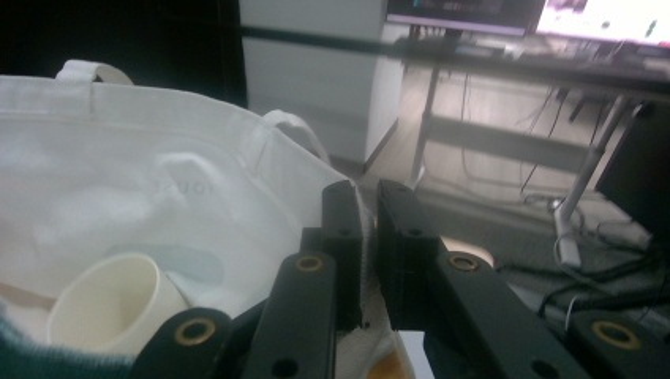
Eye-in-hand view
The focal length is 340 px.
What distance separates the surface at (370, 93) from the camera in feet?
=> approximately 5.7 feet
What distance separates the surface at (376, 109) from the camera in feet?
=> approximately 6.3 feet
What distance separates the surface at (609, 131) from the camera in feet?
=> approximately 4.8 feet
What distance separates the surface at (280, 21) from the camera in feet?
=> approximately 5.6 feet
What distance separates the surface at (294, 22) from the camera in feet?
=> approximately 5.5 feet
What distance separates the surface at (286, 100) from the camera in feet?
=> approximately 6.3 feet
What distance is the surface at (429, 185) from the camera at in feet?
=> approximately 6.2 feet
